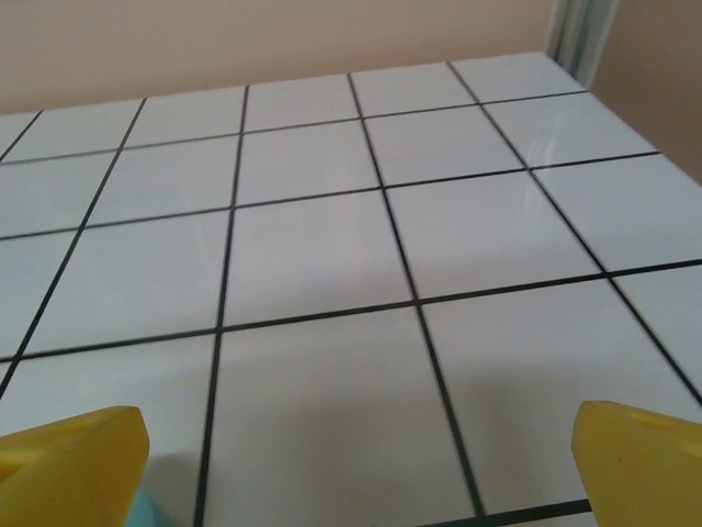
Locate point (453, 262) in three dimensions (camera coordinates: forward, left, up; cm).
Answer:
(23.6, -5.6, 0.3)

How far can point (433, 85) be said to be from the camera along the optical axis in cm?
39.5

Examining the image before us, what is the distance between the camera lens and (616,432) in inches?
3.09

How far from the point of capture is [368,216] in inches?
10.57

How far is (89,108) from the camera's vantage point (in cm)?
41.1

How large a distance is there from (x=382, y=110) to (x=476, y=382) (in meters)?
0.258

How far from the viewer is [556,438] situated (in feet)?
0.546

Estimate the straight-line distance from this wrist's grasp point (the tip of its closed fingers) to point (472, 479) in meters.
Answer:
0.089

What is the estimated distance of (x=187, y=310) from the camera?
0.738ft

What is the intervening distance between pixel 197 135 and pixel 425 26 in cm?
24.6

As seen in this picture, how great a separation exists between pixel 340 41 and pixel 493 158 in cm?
21.7

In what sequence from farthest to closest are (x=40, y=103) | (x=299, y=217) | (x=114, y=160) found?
(x=40, y=103) → (x=114, y=160) → (x=299, y=217)

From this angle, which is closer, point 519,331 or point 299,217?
point 519,331

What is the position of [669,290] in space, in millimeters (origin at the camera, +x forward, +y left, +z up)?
(213, -158, -11)

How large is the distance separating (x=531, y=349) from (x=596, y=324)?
3.6 cm

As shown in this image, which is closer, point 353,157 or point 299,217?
point 299,217

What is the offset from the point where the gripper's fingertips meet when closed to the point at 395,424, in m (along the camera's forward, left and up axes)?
(0.082, -0.016, -0.029)

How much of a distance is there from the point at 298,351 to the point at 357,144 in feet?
0.612

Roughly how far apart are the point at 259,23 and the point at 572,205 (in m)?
0.323

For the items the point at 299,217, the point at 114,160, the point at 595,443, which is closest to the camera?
the point at 595,443

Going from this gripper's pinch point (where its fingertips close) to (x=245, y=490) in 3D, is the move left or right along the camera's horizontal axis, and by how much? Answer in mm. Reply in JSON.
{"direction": "left", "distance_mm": 42}

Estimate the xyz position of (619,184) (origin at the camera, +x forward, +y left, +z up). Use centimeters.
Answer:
(27.4, -17.1, 5.3)

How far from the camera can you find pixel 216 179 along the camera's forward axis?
31.0 cm

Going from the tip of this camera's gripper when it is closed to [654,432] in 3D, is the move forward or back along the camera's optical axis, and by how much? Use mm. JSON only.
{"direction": "back", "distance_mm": 19}

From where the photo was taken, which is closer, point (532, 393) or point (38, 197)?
point (532, 393)

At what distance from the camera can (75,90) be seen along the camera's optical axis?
419 mm

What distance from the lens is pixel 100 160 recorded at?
34.0cm
